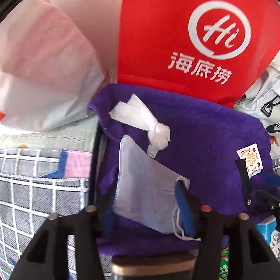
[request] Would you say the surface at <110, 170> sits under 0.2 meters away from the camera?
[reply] Yep.
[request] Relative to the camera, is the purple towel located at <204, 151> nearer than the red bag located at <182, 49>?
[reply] Nope.
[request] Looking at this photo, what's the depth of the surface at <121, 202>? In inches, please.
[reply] ~4.7 inches.
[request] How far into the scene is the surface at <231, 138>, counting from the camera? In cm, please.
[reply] ~20.9 centimeters.
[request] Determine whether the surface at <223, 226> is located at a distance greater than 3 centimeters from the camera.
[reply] Yep.
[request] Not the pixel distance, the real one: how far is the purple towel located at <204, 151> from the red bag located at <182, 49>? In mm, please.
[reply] ~149 millimeters.
